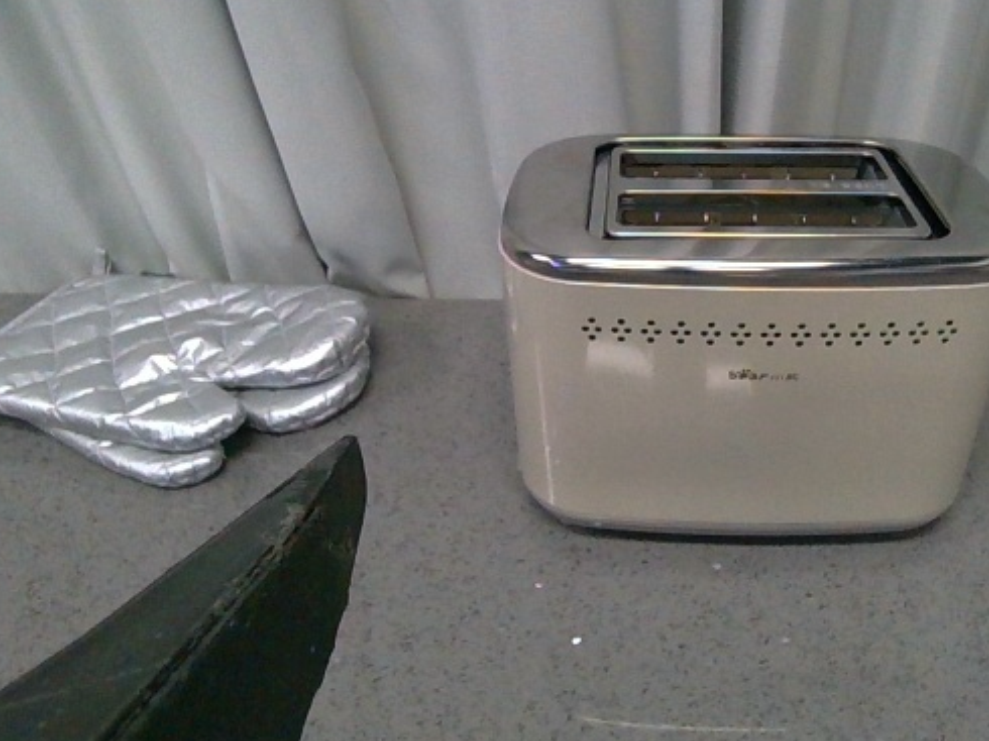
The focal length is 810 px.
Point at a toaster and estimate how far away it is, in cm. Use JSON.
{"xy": [759, 324], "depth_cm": 35.2}
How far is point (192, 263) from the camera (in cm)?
65.8
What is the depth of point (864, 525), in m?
0.421
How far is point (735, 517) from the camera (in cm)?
41.8
